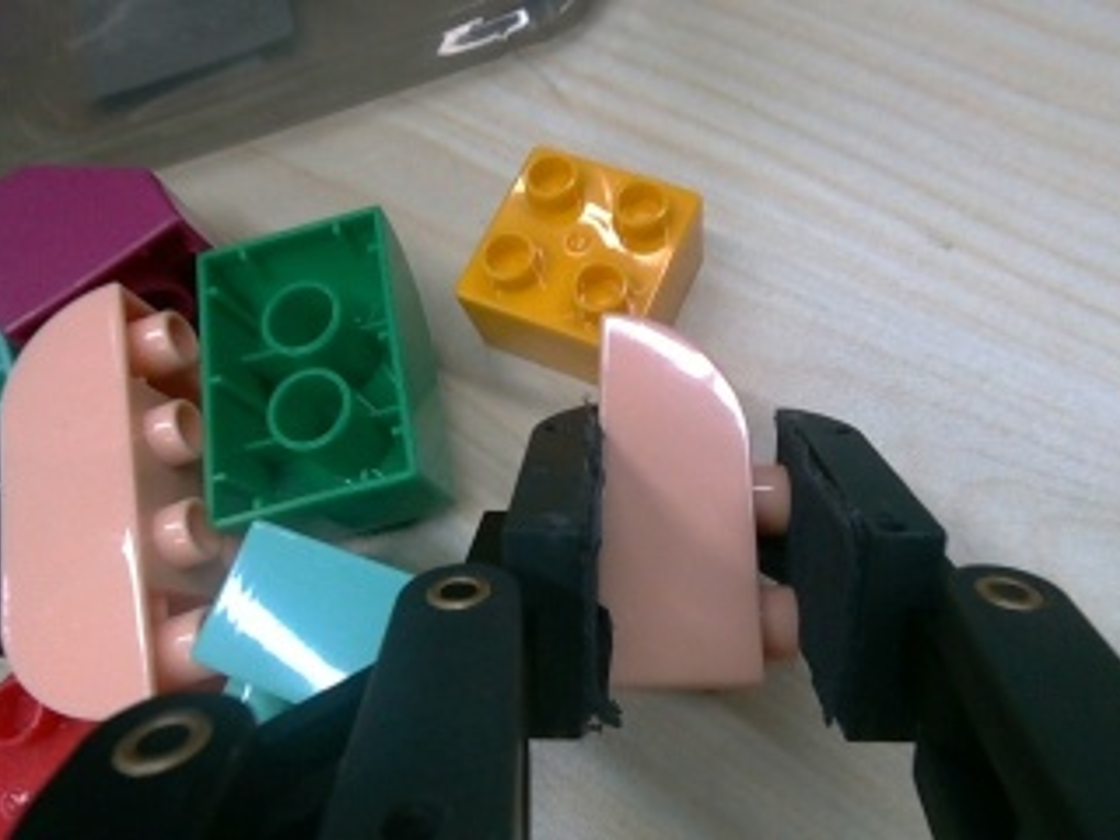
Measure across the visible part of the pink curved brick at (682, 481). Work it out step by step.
Actual size ≈ 4.2 cm
Edges: (682, 341), (682, 687)
Apparent size = 687 - 341 = 346 px
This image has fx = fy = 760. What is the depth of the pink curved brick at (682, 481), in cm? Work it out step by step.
Depth = focal length × actual size / apparent size = 760 × 4.2 / 346 = 9.2 cm
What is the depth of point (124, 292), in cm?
11.6
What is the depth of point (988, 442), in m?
0.126
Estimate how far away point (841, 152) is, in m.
0.148
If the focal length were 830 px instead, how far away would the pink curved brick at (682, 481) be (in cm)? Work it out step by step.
Depth = focal length × actual size / apparent size = 830 × 4.2 / 346 = 10.1 cm
